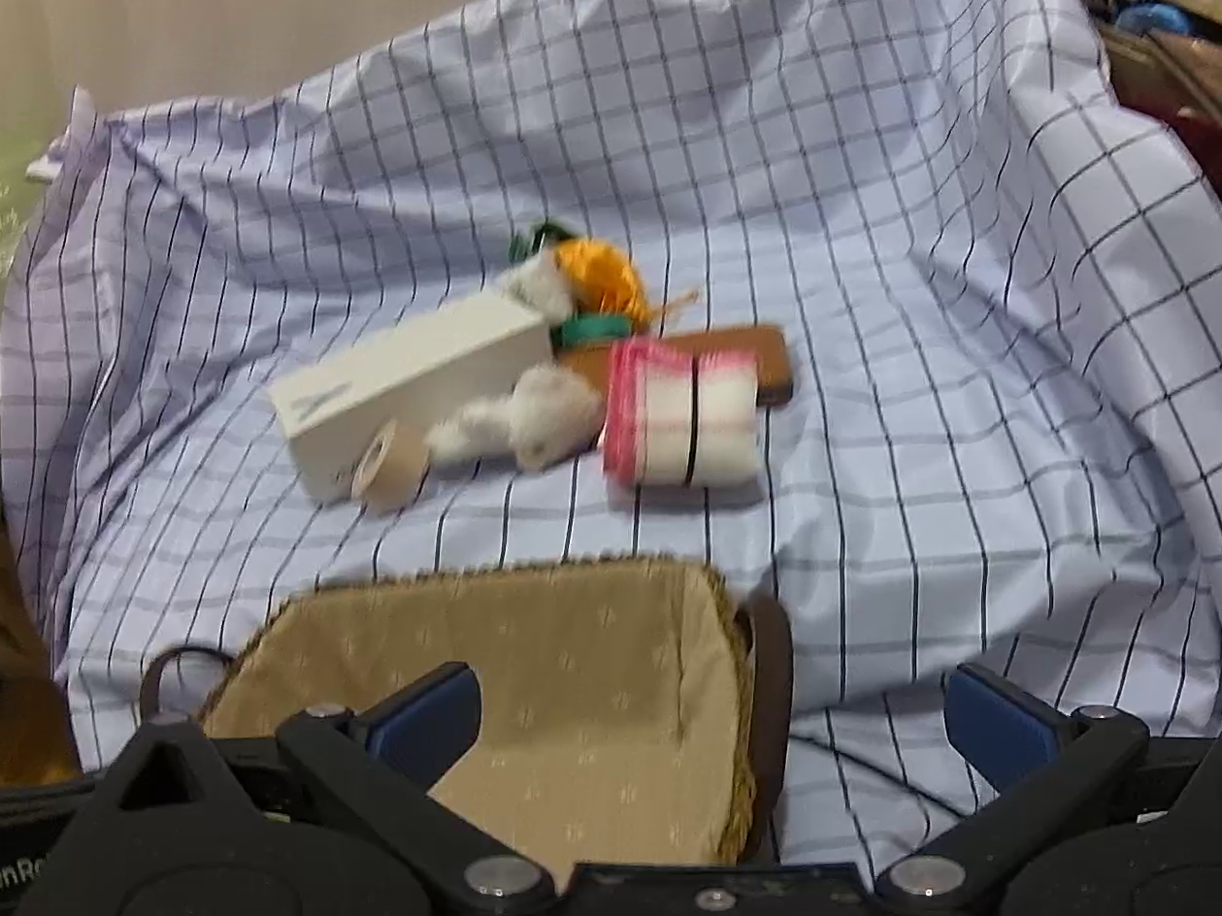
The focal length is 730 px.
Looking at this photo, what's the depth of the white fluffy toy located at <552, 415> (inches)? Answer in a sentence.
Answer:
Looking through the camera, the white fluffy toy located at <552, 415> is about 15.0 in away.
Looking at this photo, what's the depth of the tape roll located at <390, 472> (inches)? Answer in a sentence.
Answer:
Looking through the camera, the tape roll located at <390, 472> is about 14.8 in away.
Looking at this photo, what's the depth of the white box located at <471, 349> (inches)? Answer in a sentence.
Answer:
Looking through the camera, the white box located at <471, 349> is about 17.0 in away.
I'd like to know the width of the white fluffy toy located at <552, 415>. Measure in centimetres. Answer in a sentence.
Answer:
A grasp on the white fluffy toy located at <552, 415> requires a jaw opening of about 4.7 cm.
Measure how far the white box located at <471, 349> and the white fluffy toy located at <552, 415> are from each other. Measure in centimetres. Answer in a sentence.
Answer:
In the real scene, the white box located at <471, 349> and the white fluffy toy located at <552, 415> are separated by 9.7 cm, point to point.
